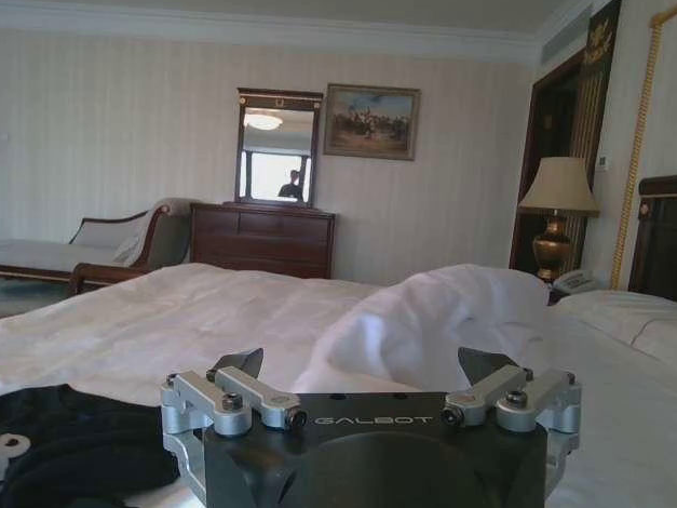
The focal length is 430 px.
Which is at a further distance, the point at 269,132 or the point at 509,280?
the point at 269,132

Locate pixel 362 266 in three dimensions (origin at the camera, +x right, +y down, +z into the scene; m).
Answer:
(0.211, 0.111, 3.810)

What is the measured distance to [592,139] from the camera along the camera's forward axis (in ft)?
8.301

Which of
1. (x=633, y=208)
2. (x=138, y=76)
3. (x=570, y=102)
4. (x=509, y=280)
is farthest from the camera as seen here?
(x=138, y=76)

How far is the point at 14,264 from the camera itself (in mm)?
3208

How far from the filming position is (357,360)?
0.276 meters

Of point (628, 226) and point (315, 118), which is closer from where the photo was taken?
point (628, 226)

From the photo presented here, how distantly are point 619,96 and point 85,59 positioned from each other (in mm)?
4104

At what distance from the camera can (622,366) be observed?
1.158 m

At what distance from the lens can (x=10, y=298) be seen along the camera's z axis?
3.240 metres

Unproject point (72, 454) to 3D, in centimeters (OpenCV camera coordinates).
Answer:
(-28.3, 21.4, 44.7)

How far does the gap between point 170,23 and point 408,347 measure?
13.829 ft

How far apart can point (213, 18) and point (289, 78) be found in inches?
32.50

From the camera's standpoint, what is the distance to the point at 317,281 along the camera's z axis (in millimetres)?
1793

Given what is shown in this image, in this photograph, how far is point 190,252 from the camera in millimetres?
3401

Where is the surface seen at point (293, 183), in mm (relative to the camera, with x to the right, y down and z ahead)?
(-397, -619, 3735)

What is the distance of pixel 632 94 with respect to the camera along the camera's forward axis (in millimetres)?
2201

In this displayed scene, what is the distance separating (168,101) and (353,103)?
1.623 meters

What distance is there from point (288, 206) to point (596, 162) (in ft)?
7.377

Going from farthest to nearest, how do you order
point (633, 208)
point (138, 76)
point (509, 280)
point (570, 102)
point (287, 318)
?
point (138, 76) → point (570, 102) → point (633, 208) → point (287, 318) → point (509, 280)

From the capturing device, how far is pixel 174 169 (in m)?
3.796

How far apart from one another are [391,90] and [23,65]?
3.259 meters

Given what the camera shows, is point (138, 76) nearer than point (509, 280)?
No
